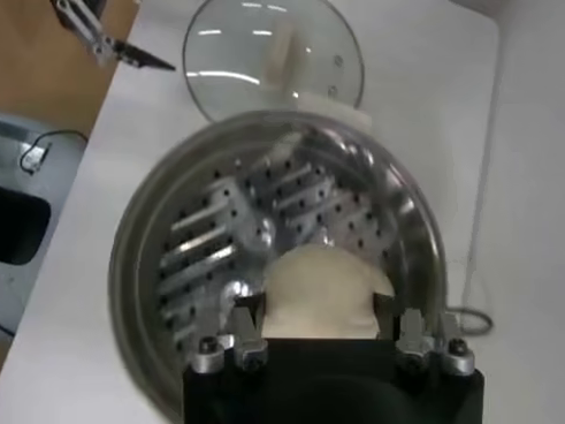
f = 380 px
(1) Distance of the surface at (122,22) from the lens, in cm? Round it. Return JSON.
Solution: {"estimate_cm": 129}
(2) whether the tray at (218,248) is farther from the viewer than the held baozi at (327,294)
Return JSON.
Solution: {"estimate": true}
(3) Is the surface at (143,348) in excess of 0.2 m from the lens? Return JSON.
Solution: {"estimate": true}
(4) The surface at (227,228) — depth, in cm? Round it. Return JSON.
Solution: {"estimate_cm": 40}
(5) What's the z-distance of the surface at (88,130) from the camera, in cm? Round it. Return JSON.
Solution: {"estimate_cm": 127}
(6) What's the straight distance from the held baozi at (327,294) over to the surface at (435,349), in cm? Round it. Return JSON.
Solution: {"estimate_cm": 8}
